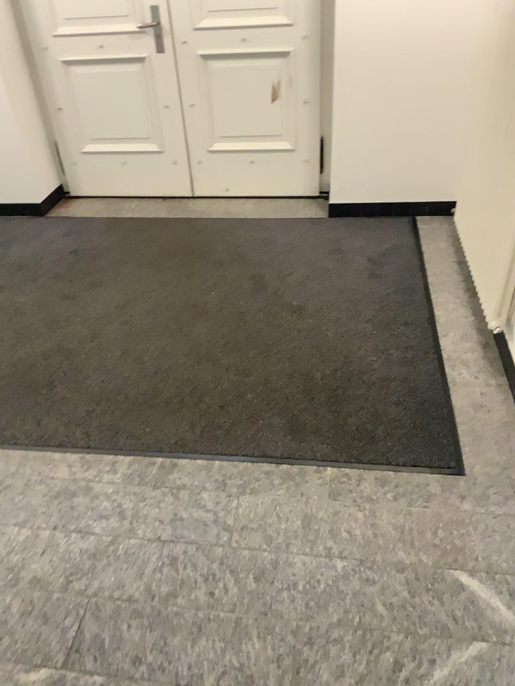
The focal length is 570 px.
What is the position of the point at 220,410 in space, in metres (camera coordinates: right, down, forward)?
(-0.14, 0.29, 2.25)

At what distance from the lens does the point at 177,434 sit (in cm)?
215

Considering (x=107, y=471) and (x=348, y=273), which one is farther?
(x=348, y=273)

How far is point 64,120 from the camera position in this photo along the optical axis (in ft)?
12.1

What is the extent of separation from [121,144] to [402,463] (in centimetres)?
282

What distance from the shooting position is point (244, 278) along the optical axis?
9.95 ft

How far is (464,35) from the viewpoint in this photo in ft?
8.75

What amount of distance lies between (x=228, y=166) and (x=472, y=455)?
2.52 m

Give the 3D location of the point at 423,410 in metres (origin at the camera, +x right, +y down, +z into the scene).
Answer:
(0.64, 0.28, 2.17)

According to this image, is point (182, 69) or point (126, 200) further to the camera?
point (126, 200)

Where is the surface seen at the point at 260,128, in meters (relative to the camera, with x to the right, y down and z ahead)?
(0.02, -1.30, 3.57)

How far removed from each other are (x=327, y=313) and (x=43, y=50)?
2418 millimetres

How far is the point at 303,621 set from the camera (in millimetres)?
1557

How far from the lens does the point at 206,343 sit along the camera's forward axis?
2.60 m

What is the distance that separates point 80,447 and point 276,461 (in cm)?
73

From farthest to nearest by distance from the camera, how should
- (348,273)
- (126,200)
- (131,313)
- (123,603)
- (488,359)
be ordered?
(126,200), (348,273), (131,313), (488,359), (123,603)

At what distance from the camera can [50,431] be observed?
220 centimetres

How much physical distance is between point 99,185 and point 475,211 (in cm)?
252

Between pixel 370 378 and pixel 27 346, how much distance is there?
158cm

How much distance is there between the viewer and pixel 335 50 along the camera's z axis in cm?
300

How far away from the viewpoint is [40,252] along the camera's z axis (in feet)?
11.2

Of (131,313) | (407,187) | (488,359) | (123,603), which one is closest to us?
(123,603)

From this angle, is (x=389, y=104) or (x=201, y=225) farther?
(x=201, y=225)
